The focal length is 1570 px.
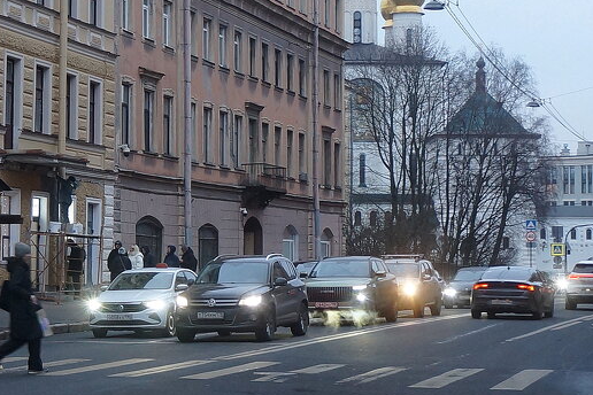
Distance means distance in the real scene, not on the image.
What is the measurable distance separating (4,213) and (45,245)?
249 cm

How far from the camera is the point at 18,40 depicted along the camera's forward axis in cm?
4397

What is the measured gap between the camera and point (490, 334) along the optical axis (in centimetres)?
3325

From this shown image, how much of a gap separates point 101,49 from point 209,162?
36.9 feet

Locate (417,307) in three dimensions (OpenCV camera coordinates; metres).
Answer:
(3.45, 3.12, 44.76)

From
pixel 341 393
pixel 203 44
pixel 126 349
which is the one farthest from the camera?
pixel 203 44

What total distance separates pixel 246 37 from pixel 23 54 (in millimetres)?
20891

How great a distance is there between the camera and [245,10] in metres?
63.7

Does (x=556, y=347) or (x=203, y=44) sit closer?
(x=556, y=347)

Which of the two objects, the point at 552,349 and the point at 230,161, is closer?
the point at 552,349

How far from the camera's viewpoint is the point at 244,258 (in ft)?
101

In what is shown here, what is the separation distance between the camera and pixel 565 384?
2052 centimetres

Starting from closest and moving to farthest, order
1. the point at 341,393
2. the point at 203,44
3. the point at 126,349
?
the point at 341,393
the point at 126,349
the point at 203,44

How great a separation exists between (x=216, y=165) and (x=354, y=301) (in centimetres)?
2316

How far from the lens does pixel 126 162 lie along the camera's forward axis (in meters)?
51.8

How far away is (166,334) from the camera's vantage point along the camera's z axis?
33450mm

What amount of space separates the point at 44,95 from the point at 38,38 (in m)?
1.76

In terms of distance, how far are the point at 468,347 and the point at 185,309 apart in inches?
207

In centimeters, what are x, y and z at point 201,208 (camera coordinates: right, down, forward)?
(-351, 40, 5854)

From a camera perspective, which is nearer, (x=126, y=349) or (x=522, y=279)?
(x=126, y=349)

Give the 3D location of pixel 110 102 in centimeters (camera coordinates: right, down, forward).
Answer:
(-592, -303, 5037)

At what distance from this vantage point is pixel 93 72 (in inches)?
1928

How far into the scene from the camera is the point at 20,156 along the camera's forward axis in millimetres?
43171
